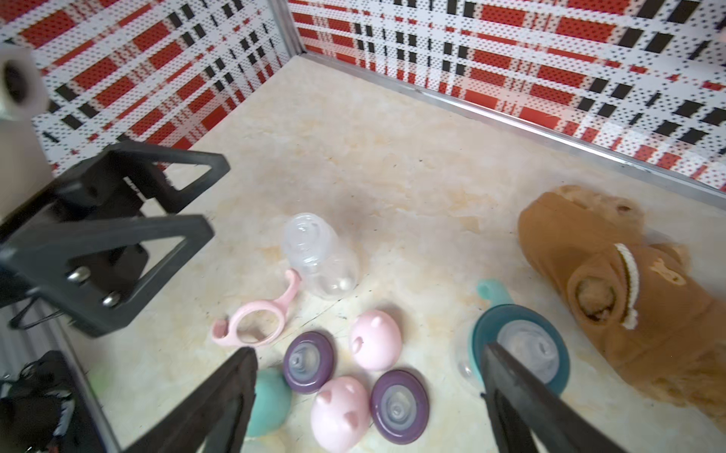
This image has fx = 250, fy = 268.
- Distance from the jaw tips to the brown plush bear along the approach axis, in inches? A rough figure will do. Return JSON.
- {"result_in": 4}
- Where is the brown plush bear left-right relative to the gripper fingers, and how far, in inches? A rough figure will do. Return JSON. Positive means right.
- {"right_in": 10}
